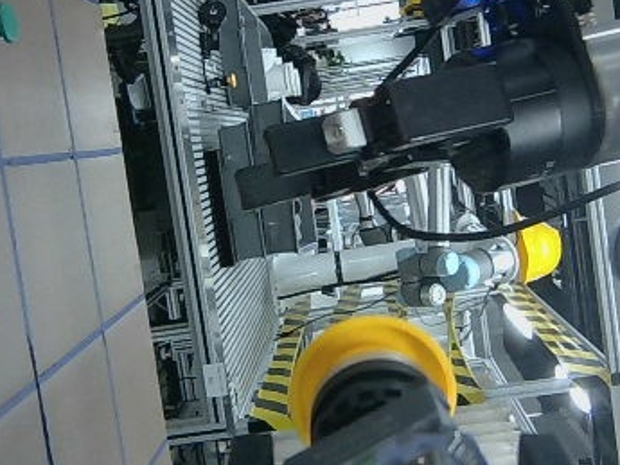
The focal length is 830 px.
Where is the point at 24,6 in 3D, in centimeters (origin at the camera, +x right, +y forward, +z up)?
(-34.9, 101.2, 27.7)

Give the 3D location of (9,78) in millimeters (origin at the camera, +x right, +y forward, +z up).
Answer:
(-339, 942, 175)

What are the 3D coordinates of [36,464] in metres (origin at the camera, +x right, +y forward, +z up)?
(-0.285, 0.894, -0.242)

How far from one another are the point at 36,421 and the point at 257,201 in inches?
22.45

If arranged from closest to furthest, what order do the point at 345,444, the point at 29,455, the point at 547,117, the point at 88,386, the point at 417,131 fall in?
the point at 345,444 → the point at 417,131 → the point at 547,117 → the point at 29,455 → the point at 88,386

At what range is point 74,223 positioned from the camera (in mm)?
1096

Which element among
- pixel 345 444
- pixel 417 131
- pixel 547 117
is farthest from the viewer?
pixel 547 117

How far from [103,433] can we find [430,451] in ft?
3.382

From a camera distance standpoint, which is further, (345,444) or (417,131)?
(417,131)

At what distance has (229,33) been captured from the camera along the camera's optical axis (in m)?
2.234

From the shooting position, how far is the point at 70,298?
41.30 inches

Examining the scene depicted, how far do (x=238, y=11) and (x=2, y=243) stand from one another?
4.918ft

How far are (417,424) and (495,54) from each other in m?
0.288

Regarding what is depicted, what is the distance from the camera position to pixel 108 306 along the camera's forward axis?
1201 mm

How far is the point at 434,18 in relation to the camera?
454 mm

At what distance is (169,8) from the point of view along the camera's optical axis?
182.8 cm

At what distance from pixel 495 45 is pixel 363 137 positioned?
107 mm

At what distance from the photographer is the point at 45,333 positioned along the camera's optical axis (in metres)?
0.957

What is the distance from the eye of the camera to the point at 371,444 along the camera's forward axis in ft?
0.477

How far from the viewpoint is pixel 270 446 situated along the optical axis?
0.503 feet

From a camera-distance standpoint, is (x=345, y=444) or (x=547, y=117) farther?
(x=547, y=117)

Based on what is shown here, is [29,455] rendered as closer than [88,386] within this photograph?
Yes

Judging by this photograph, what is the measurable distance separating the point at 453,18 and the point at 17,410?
0.632 metres
